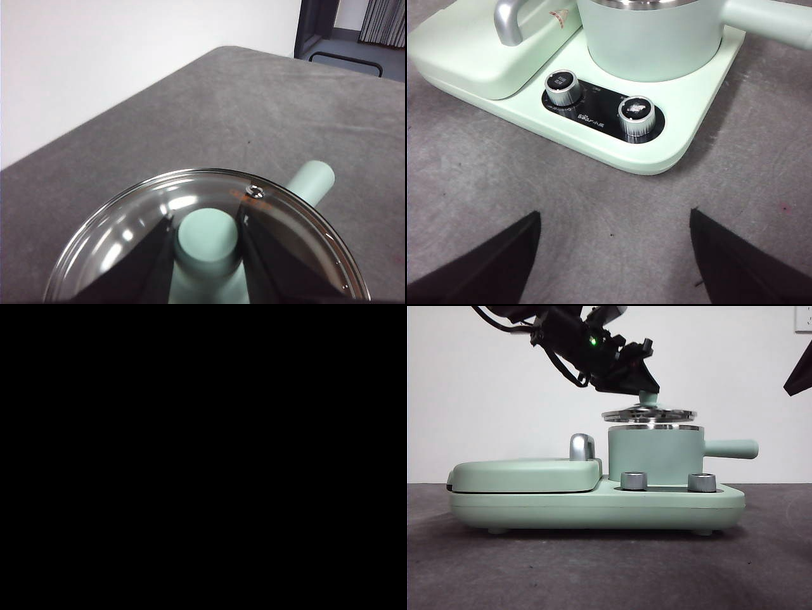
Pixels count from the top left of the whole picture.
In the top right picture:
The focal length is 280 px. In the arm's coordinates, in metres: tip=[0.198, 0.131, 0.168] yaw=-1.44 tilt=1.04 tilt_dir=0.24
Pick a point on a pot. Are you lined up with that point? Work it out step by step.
Pot: at (651, 38)
Spot straight below the gripper: (645, 294)
Gap right in the picture ≈ 0.026 m
Gap up in the picture ≈ 0.183 m
Picture right, in the arm's axes = (cos(yaw), sin(yaw)) = (cos(-1.44), sin(-1.44)) = (0.130, -0.991)
Picture up, in the arm's axes = (-sin(yaw), cos(yaw)) = (0.991, 0.130)
Move = gap right × picture right + gap up × picture up = 0.026 × (0.130, -0.991) + 0.183 × (0.991, 0.130) = (0.185, -0.002) m
New position = tip + move = (0.198, 0.131) + (0.185, -0.002) = (0.383, 0.129) m
Distance to move = √(0.185² + (-0.002)²) = 0.185 m
Lined up (within 0.02 m)? 0.185 ≥ 0.02, so no
